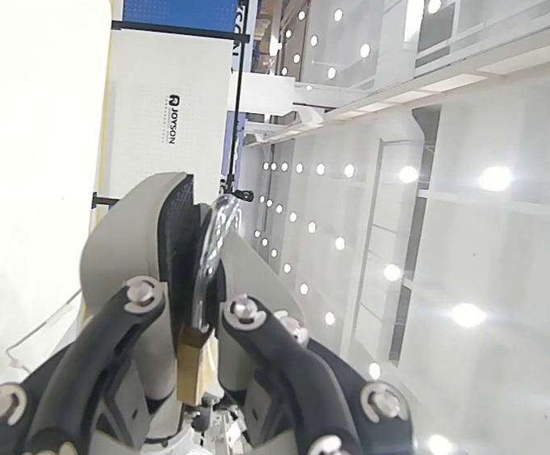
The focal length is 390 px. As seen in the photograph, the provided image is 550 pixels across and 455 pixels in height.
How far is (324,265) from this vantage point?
7084 mm

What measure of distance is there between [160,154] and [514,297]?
4.22 m

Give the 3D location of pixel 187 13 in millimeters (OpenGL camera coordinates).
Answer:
(-649, 1623, -2800)

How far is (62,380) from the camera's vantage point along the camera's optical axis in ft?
0.23

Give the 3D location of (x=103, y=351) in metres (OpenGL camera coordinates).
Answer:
(-0.035, -0.026, -0.076)

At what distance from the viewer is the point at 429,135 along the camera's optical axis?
5637 millimetres

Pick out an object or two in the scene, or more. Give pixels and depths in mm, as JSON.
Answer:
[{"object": "silver shackle", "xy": [216, 237], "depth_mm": 115}, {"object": "padlock", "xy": [190, 365], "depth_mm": 124}]

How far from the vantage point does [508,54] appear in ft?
14.51

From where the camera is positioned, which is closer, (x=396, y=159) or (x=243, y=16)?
(x=243, y=16)

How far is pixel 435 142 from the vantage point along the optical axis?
5.58m

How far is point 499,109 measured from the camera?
4.89 m

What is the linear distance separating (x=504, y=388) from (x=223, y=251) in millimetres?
5706

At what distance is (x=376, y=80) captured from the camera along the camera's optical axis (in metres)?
6.04

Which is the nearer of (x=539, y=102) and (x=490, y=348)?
(x=539, y=102)

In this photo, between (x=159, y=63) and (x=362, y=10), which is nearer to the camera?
(x=159, y=63)

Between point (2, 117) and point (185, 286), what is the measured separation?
0.31 meters

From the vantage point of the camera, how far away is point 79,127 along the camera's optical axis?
1.787 ft

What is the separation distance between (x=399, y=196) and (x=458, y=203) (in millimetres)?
855
